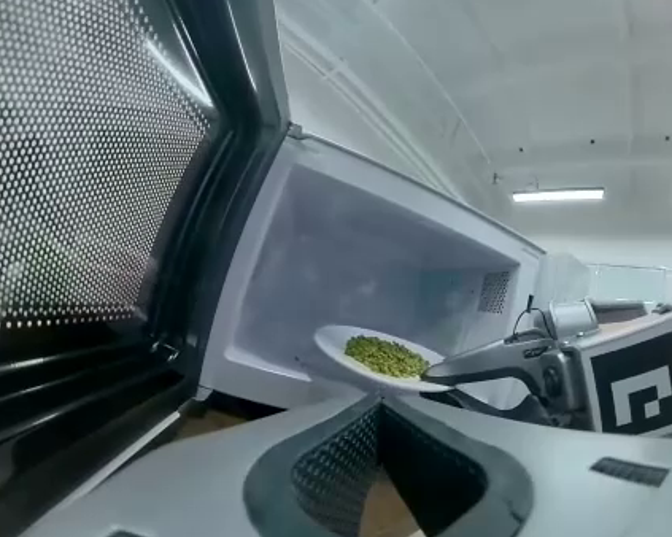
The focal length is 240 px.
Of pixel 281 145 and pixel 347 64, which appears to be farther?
pixel 347 64

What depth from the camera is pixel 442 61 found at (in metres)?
2.074

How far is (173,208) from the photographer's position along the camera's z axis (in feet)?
0.413

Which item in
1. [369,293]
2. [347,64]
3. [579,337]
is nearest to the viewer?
[579,337]

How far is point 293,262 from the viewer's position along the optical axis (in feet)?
1.478

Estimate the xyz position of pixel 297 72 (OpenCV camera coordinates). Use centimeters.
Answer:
(-47.3, -200.1, 211.1)

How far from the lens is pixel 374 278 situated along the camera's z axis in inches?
18.49

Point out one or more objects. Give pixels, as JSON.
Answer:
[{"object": "plate", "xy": [383, 356]}]

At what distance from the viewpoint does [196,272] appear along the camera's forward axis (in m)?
0.151

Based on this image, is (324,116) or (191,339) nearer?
(191,339)

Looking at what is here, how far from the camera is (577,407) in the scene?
7.0cm

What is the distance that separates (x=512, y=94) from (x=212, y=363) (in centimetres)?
356.4

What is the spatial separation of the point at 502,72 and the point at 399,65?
118.8 cm

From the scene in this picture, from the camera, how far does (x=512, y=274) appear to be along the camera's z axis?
0.242 metres

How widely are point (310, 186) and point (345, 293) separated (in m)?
0.272

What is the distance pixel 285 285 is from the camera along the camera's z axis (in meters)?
0.447

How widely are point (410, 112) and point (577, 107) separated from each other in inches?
82.89

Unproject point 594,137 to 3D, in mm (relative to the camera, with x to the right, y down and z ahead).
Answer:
(3259, -1799, 1772)
